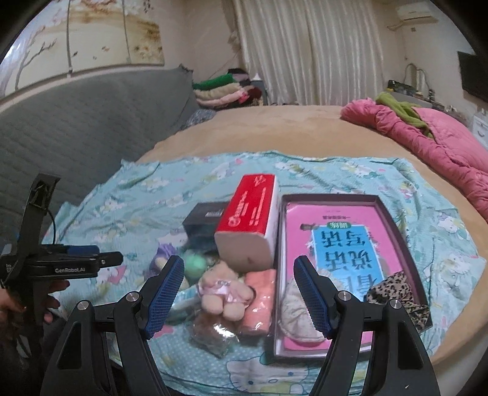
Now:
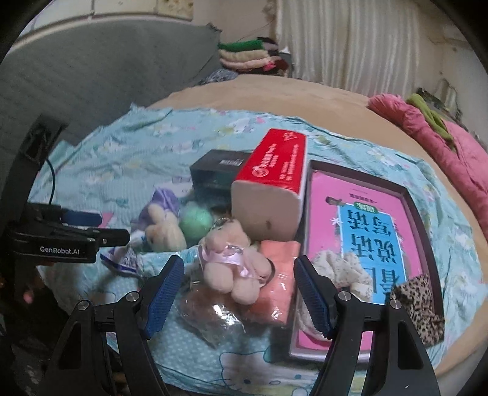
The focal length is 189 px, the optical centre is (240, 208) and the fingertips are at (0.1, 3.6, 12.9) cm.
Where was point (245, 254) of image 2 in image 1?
[231, 285]
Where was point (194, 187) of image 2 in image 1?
[189, 238]
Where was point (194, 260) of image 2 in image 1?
[195, 295]
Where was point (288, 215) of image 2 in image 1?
[261, 251]
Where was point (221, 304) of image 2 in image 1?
[218, 323]
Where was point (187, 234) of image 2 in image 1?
[188, 276]
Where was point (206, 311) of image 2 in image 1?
[208, 329]
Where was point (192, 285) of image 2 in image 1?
[196, 313]
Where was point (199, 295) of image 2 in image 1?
[202, 319]
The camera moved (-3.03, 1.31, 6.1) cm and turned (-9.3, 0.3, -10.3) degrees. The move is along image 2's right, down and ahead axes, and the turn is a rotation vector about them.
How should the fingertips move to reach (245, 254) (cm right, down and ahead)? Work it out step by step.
Same point in image 1: (231, 285)
Lens distortion: too large to triangulate
Depth: about 16.6 cm
Right of the camera = (x - centre x) * depth / focal length = (245 - 240) * 16.6 / 189 = 0.4 cm
Down from the camera = (y - centre y) * depth / focal length = (254 - 208) * 16.6 / 189 = 4.0 cm
From the fingertips = (right, down, depth) - fingertips = (0.4, 4.0, 16.6) - (0.1, 3.6, 12.9) = (0.3, 0.4, 3.7) cm
Between the fingers? no
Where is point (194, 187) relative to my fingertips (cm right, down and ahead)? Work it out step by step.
Same point in image 1: (189, 238)
Lens distortion: small
Without the rotation = (189, 238) rotated by (9.3, -0.3, 10.3) degrees = (187, 198)
Disparity in y = 198 - 187 = 11 px
Pixels from centre = 198 - 208 = -10 px
Depth = (focal length * move down - pixels from centre * move ahead) / disparity = (189 * 1.31 - (-10) * 6.1) / 11 = (247.59 - (-61)) / 11 = 308.59 / 11 = 28.1 cm
Right of the camera: about -7.0 cm
Down from the camera: about -3.2 cm
From the fingertips = (right, down, depth) - fingertips = (-7.0, -3.2, 28.1) - (0.1, 3.6, 12.9) = (-7.1, -6.8, 15.2) cm
Between the fingers? no
